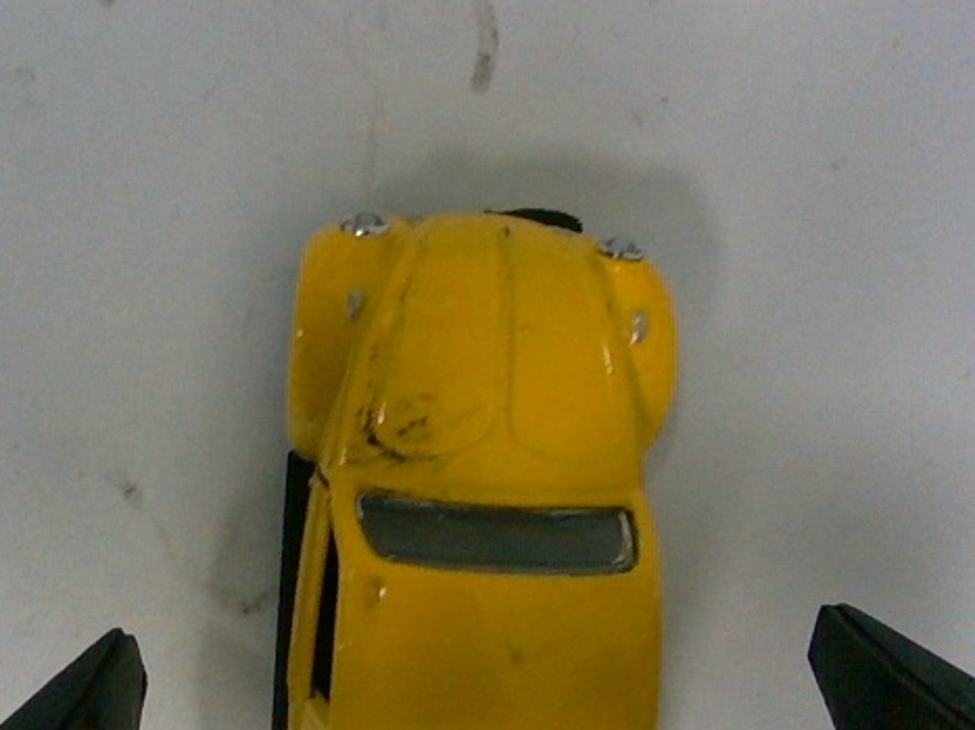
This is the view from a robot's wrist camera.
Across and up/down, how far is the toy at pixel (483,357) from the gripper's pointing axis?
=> 0.4cm to the right, 3.3cm up
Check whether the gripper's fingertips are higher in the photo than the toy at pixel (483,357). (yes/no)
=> no
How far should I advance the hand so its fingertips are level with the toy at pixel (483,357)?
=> 0.7cm
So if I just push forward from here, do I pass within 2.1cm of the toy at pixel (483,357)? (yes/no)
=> no
